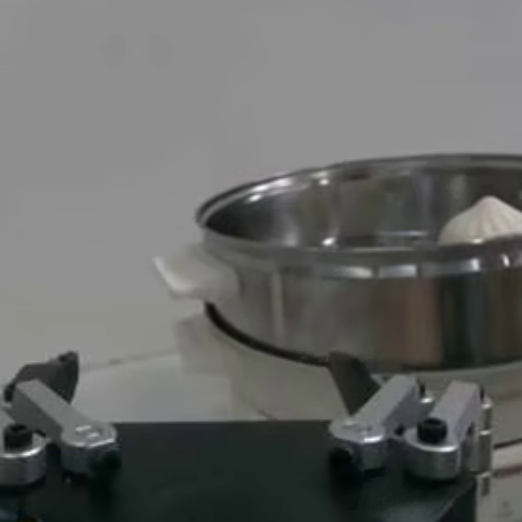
Question: Am I right that the handle at 198,279 is wider than 0.029 m?
Answer: Yes.

